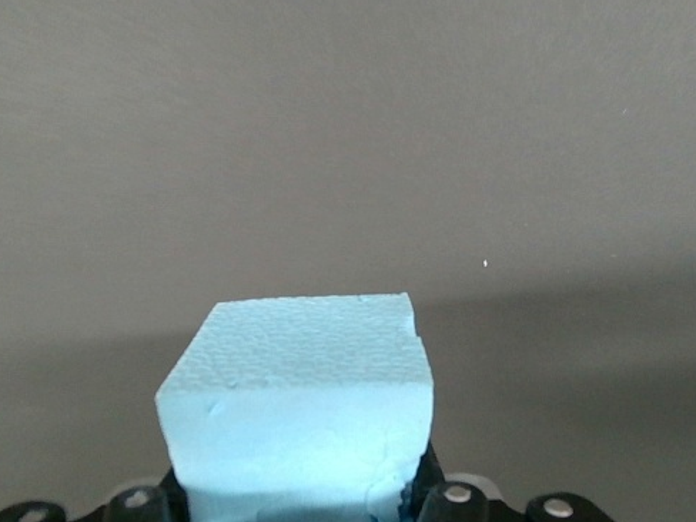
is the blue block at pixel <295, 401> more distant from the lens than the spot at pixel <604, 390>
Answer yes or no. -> No.
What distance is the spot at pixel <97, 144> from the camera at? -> About 30.9 cm.
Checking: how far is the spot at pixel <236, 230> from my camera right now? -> About 31.4 cm.
